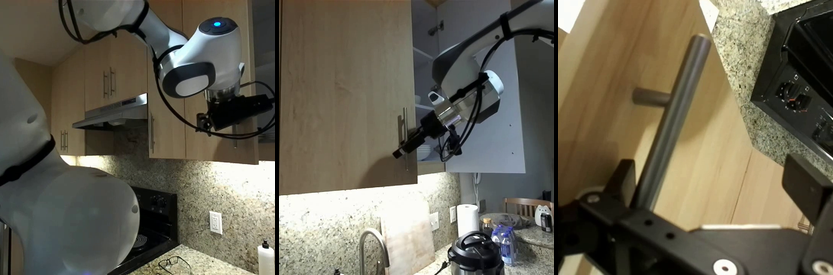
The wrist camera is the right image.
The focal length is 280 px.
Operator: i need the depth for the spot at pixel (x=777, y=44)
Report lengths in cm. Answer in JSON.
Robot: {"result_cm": 96.7}
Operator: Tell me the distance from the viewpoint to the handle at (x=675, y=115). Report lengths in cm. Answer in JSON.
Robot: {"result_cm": 13.5}
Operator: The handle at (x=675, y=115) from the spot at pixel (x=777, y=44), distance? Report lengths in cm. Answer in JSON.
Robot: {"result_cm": 92.4}
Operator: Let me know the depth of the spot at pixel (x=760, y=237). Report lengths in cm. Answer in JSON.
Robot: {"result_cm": 9.7}
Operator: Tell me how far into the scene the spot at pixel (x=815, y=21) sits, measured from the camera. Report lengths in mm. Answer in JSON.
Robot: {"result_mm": 936}
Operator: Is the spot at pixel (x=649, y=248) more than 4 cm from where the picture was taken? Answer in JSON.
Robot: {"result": true}
